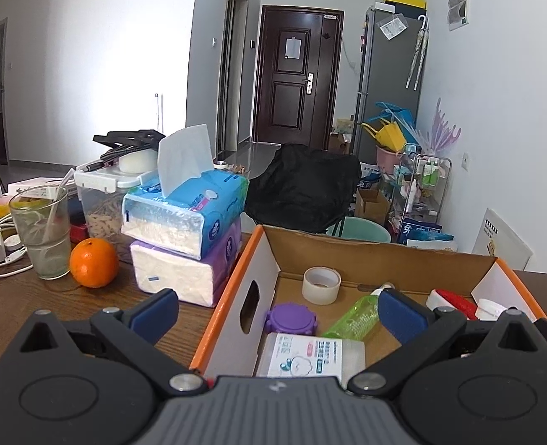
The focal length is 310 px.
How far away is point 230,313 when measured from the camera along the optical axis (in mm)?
246

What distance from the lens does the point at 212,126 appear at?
10.476 ft

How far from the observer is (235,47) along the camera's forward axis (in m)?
3.46

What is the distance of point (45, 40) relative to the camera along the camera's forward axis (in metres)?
2.29

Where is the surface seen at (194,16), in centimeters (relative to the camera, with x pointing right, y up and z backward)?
(-66.7, 169.1, -212.8)

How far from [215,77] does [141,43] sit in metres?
0.92

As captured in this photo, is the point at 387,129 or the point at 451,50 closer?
the point at 451,50

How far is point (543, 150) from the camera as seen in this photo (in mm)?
812

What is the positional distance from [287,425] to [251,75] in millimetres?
4559

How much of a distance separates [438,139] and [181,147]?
6.886 feet

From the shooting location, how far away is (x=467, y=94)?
1.50m

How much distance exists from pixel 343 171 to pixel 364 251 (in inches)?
48.40

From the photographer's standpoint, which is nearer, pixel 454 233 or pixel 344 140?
pixel 454 233

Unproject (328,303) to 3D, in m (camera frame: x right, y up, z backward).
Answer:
(0.064, -0.095, -0.355)

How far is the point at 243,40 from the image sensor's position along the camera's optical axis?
11.444 feet

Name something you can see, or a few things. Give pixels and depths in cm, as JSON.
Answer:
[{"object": "tape roll", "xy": [321, 284], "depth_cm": 38.4}, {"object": "orange", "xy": [94, 262], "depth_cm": 32.1}, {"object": "purple lid", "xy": [291, 318], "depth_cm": 30.8}, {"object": "box stand stacked tissue packs", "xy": [186, 236], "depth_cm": 30.2}, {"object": "white wipes pack", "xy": [311, 354], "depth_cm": 23.4}, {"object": "cardboard box", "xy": [381, 255], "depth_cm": 36.8}]

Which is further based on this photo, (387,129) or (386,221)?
(387,129)

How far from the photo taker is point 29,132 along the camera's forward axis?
2.79 metres
